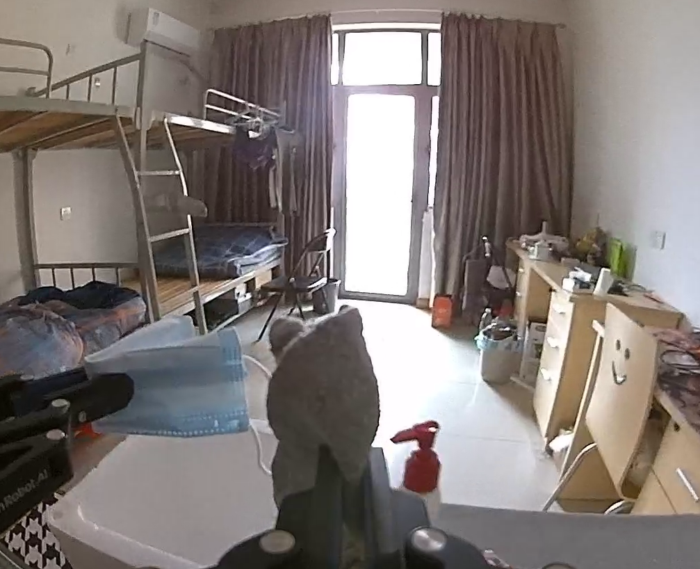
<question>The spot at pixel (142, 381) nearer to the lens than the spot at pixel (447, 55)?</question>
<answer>yes</answer>
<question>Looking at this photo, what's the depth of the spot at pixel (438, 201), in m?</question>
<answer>It's 3.53 metres away.</answer>
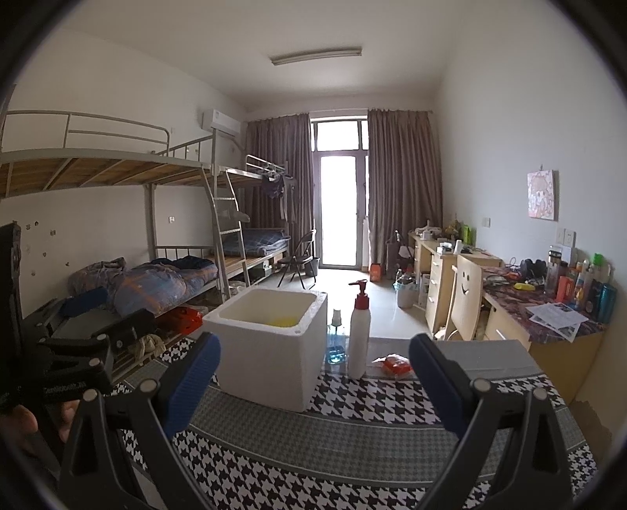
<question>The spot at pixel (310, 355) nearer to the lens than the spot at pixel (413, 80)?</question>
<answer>yes</answer>
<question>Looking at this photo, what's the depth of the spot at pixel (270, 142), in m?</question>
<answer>It's 3.72 metres away.</answer>
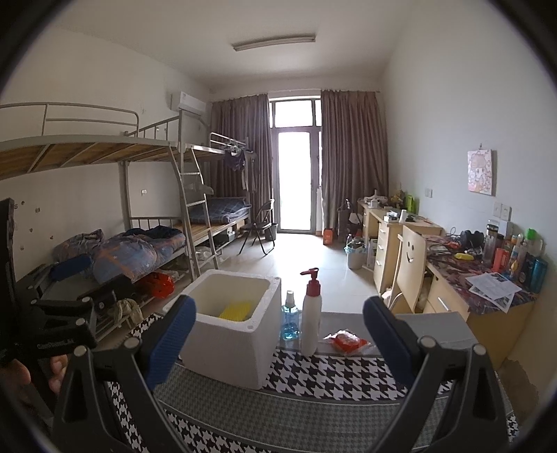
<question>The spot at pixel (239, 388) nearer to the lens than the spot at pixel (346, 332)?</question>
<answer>yes</answer>
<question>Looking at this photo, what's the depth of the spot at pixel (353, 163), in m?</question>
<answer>It's 3.34 metres away.</answer>
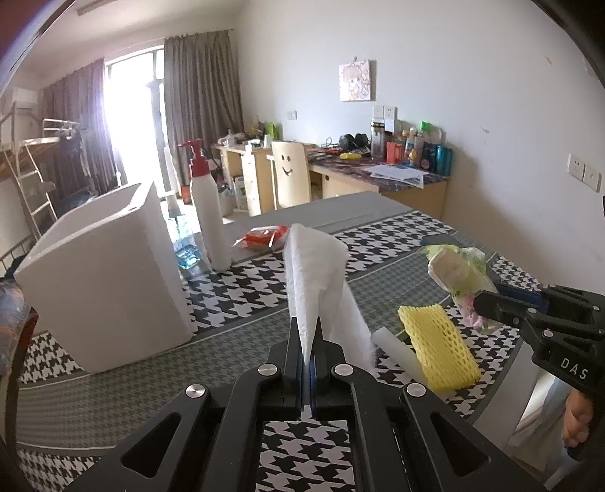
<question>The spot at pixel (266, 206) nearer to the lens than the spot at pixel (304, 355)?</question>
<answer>no</answer>
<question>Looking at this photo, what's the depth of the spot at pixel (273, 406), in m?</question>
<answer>It's 0.07 metres away.</answer>
